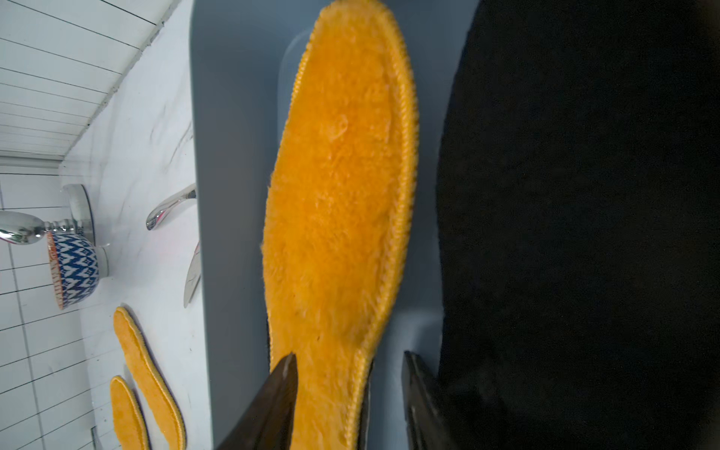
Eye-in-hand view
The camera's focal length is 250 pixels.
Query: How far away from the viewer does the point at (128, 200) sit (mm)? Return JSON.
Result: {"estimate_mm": 320}
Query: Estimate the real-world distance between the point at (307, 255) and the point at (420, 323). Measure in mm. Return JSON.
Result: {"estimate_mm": 52}
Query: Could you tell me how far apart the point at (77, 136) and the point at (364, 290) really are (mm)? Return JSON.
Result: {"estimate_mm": 788}
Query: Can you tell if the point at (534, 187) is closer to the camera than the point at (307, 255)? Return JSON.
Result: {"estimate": true}
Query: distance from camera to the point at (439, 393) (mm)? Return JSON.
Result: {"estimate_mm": 74}
